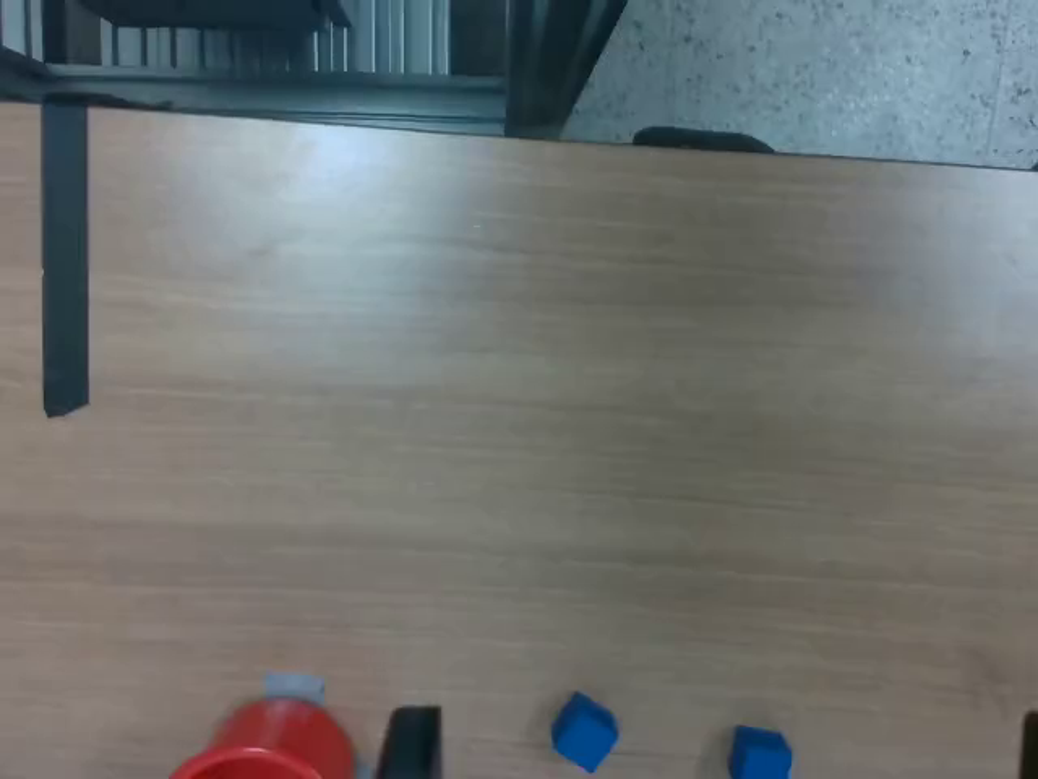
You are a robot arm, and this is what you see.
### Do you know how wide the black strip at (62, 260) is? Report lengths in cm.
2.3 centimetres

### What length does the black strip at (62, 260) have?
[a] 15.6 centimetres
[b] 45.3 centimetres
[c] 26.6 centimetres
[a] 15.6 centimetres

